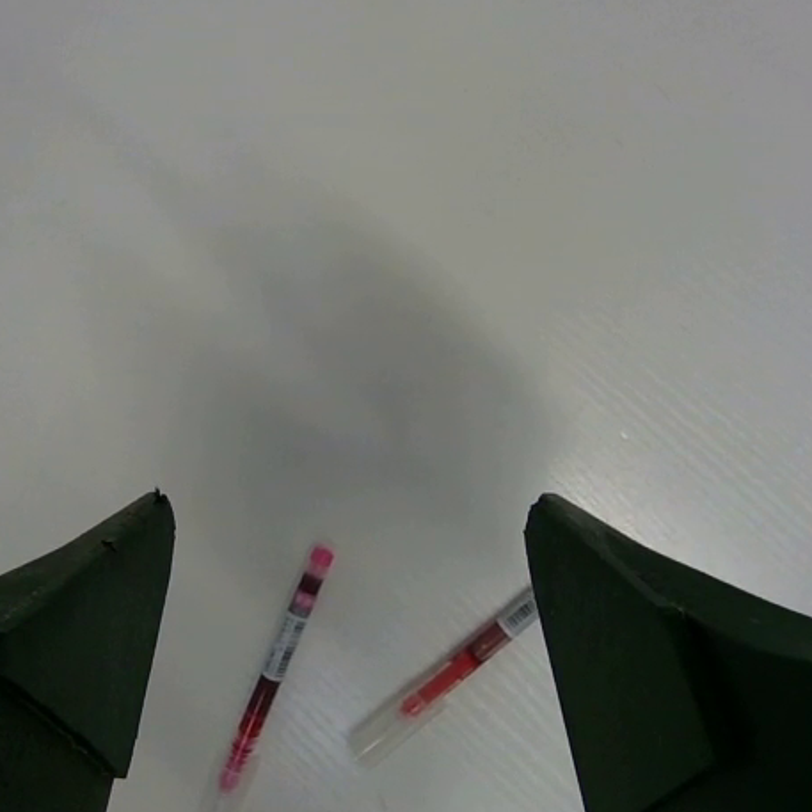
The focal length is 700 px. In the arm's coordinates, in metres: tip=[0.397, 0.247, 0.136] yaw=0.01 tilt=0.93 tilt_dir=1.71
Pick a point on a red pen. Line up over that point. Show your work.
Red pen: at (418, 700)
Going straight down, the gripper lands at: (413, 479)
Gap right in the picture: about 0.001 m
Gap up in the picture: about -0.092 m
Picture right, in the arm's axes = (cos(yaw), sin(yaw)) = (cos(0.01), sin(0.01)) = (1.000, 0.010)
Picture up, in the arm's axes = (-sin(yaw), cos(yaw)) = (-0.010, 1.000)
Move = gap right * picture right + gap up * picture up = 0.001 * (1.000, 0.010) + (-0.092) * (-0.010, 1.000) = (0.002, -0.092) m
Target = tip + move = (0.397, 0.247) + (0.002, -0.092) = (0.399, 0.155) m
Distance to move = sqrt(0.002^2 + (-0.092)^2) = 0.092 m
Lined up before moving (within 0.02 m)? 0.092 >= 0.02, so no
